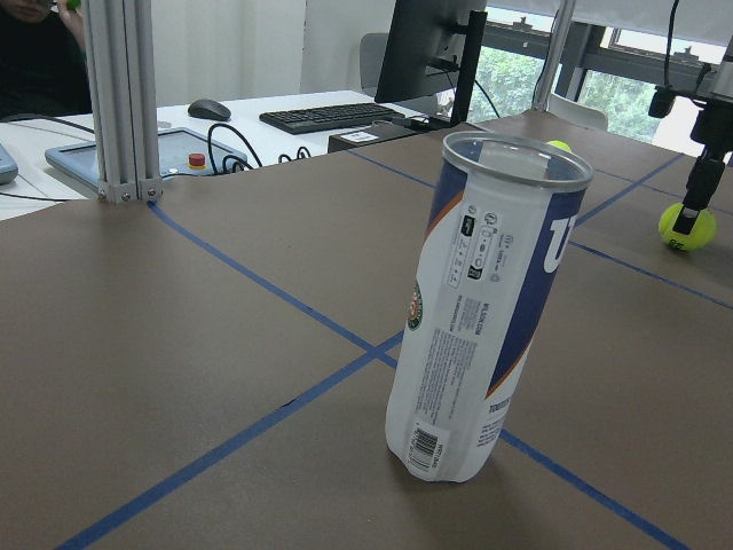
(1) Distance of point 29,160 from the lens? Reply in plain English.
Solution: Seen from the camera, point 29,160 lies at a depth of 0.938 meters.
(2) Find the distance between point 693,198 and the camera. Reply in plain English.
Solution: The distance from the camera to point 693,198 comes out to 0.697 meters.
(3) Find the distance between point 487,143 and the camera. Reply in plain English.
Solution: The distance from the camera to point 487,143 is 0.301 meters.
(4) What's the depth of point 318,191 in this frame? Reply in plain English.
Solution: The z-distance from the camera to point 318,191 is 0.749 meters.
